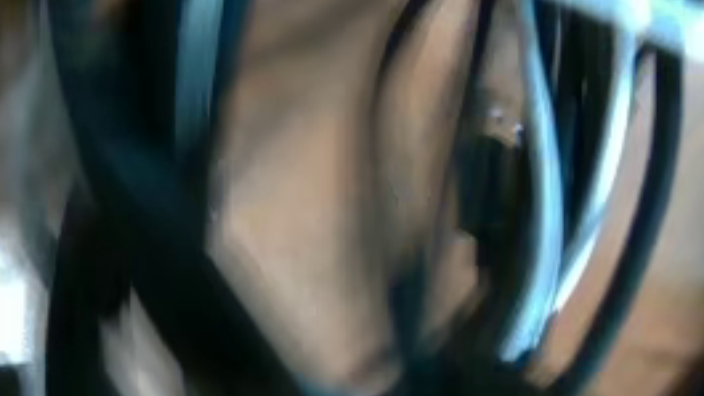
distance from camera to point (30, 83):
135 millimeters
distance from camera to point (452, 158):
218 millimeters
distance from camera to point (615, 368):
311 millimeters
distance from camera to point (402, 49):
194 millimeters
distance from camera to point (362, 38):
184 millimeters
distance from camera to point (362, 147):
194 millimeters
